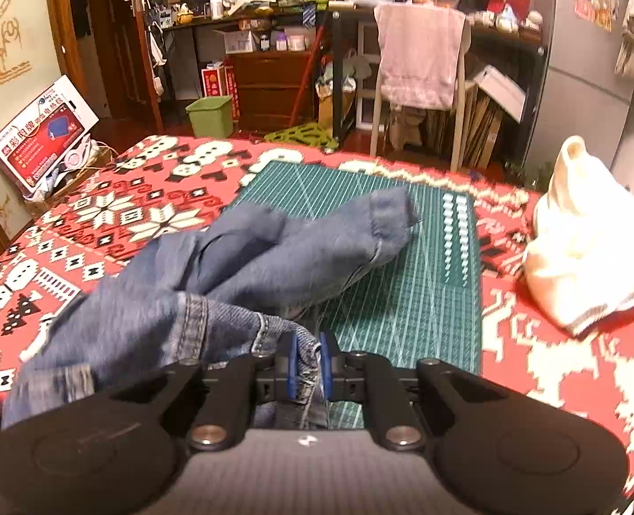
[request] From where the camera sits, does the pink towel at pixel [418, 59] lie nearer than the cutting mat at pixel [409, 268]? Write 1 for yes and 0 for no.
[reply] 0
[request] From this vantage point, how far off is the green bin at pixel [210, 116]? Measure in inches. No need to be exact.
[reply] 66 inches
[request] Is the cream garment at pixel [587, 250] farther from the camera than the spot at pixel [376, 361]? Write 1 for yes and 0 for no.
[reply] 1
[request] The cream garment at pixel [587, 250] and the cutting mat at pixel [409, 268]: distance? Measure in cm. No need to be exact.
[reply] 21 centimetres
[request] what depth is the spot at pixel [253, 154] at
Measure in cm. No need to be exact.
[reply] 53 centimetres
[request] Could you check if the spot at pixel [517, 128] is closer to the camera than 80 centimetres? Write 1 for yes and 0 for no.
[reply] 0
